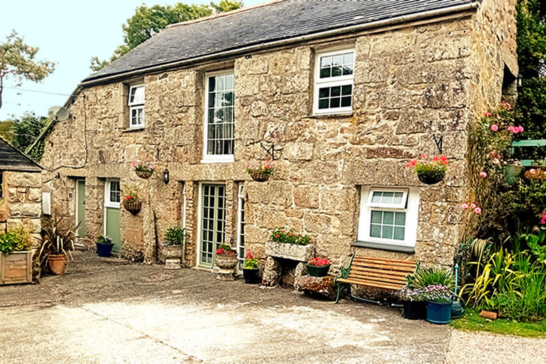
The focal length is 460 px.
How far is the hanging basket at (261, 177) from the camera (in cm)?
850.8
